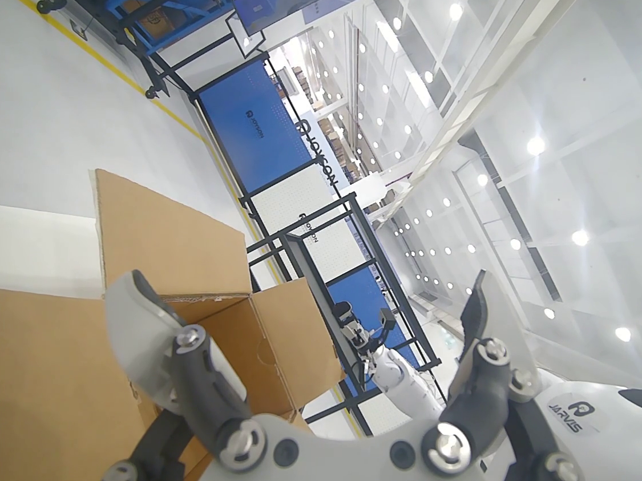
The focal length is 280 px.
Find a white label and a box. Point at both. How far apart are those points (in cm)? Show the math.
White label: pixel (582, 418), depth ~ 37.5 cm
Box: pixel (71, 413), depth ~ 14.7 cm
Offset across the image ~ 52.9 cm
Depth offset = 37.5 - 14.7 = 22.8 cm
Total distance = sqrt(offset across the image**2 + depth offset**2) = sqrt(52.9**2 + 22.8**2) = 57.6 cm
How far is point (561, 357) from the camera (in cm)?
553.0
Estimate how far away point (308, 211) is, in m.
3.27
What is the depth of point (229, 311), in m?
0.51
